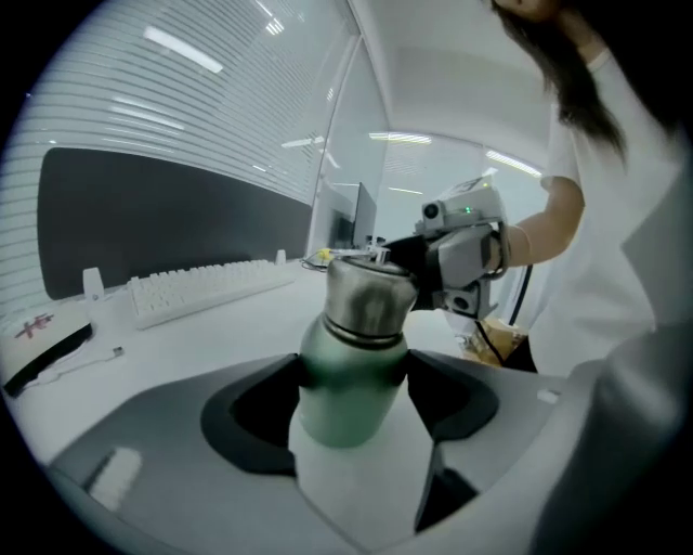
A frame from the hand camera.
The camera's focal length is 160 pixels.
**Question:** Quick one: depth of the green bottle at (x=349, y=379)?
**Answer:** Roughly 3.3 inches

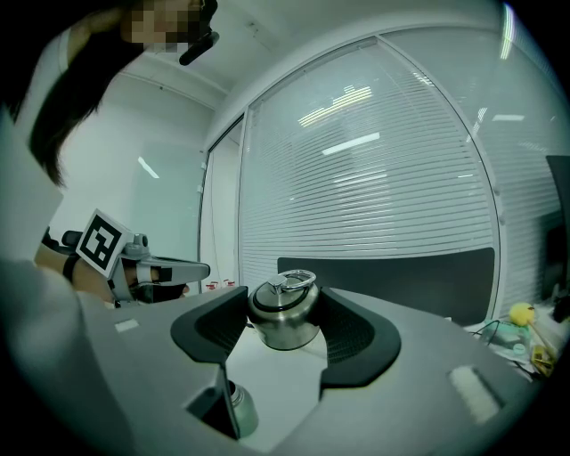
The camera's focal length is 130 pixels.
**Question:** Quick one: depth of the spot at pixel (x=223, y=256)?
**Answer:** Roughly 69.8 inches

